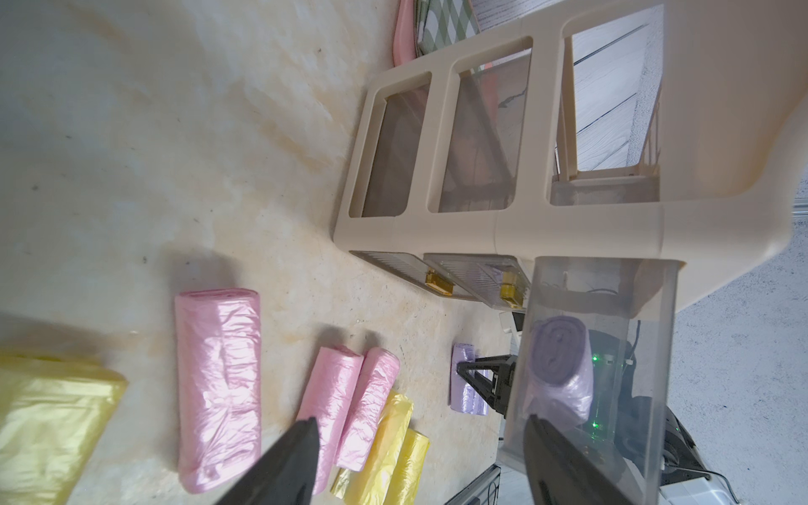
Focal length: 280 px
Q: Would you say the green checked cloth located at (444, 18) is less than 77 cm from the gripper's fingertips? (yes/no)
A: yes
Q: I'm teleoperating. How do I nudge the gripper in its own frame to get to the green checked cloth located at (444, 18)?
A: 4.0 cm right, then 18.7 cm up, then 38.4 cm forward
